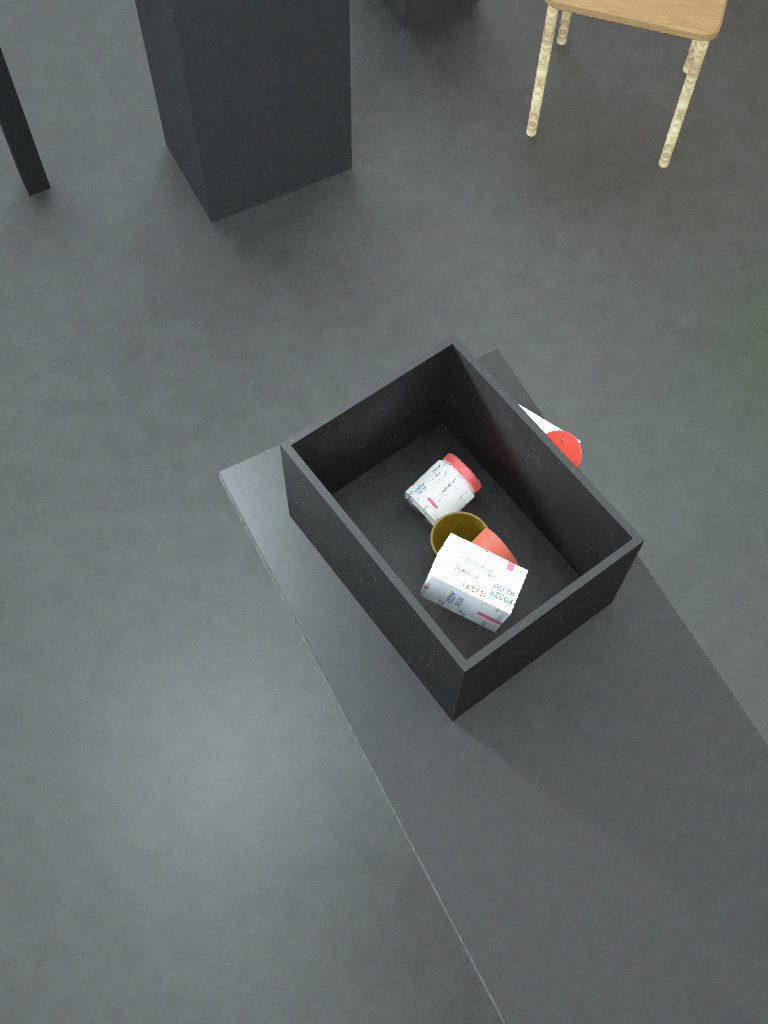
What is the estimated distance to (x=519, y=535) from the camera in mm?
1712

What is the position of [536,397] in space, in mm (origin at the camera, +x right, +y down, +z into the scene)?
(380, -285, 2818)

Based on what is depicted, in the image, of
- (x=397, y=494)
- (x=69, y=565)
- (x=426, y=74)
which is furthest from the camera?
(x=426, y=74)

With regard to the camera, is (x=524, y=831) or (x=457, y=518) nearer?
(x=524, y=831)

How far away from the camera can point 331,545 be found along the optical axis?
63.18 inches

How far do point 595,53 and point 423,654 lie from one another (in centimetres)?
246.9

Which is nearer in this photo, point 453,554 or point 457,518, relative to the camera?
point 453,554

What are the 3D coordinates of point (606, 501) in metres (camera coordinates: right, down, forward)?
(0.294, -0.014, 1.496)

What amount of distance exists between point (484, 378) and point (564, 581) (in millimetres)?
332

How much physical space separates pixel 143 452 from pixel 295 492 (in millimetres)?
1220

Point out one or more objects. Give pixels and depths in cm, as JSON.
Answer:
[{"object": "jar", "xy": [443, 489], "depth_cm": 165.1}]

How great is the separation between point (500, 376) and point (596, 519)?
15.75 inches

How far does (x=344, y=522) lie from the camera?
4.846ft

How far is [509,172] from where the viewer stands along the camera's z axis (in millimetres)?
3141

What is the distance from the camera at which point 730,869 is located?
1505 millimetres

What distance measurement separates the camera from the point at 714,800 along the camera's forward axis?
154.5cm

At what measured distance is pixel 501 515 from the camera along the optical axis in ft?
5.665

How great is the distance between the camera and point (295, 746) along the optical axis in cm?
242.2
